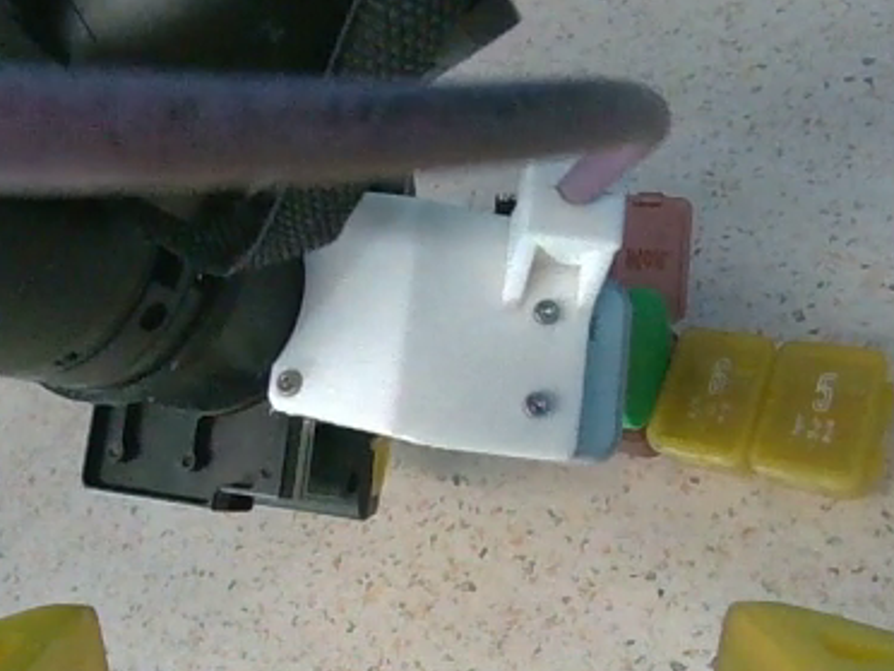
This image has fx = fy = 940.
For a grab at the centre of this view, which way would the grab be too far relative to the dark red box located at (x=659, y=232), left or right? left
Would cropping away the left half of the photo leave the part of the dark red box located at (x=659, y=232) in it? yes
